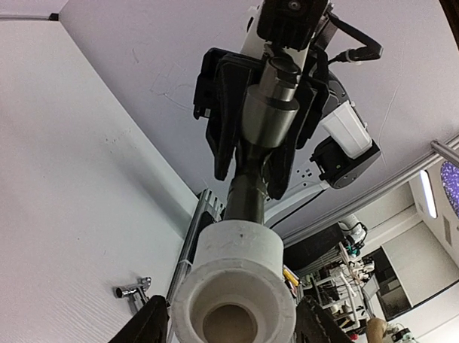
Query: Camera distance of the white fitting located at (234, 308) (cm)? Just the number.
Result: 8.7
